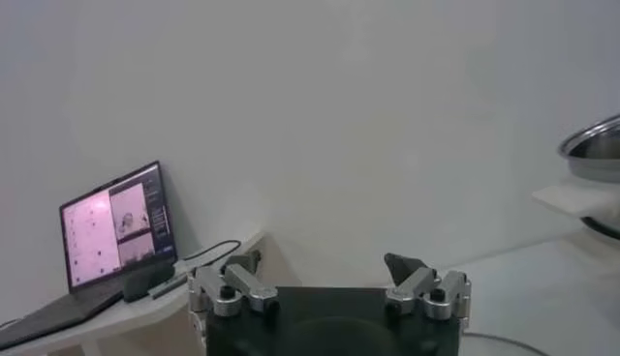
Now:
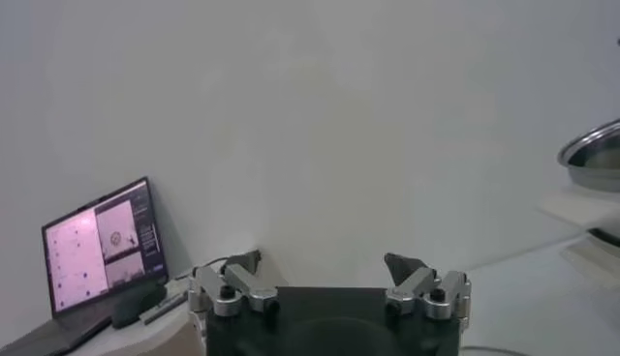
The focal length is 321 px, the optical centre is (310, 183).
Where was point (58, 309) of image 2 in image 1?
[74, 284]
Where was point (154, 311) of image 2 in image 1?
[162, 286]
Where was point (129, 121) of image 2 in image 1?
[142, 106]
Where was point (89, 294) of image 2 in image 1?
[103, 271]
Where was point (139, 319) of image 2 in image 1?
[148, 294]
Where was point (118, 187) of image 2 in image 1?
[131, 170]
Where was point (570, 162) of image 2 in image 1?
[570, 153]
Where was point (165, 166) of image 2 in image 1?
[176, 151]
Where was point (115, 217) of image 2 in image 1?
[128, 199]
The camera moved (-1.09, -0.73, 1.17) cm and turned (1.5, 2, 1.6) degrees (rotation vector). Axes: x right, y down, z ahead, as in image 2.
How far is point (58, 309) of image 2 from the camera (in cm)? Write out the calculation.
Match in image 1: (74, 284)
Lens distortion: small
With the camera's turn undone = (74, 284) rotated by (-1.5, -2, -1.6) degrees = (57, 303)
Parallax in y = 303 - 309 = -6 px, too small to triangulate
Estimated depth: about 73.2 cm
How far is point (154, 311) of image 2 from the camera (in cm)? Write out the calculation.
Match in image 1: (162, 286)
Lens distortion: small
With the camera's turn undone = (162, 286) rotated by (-1.5, -2, -1.6) degrees = (150, 302)
Parallax in y = 302 - 311 = -9 px, too small to triangulate
Estimated depth: about 44.3 cm
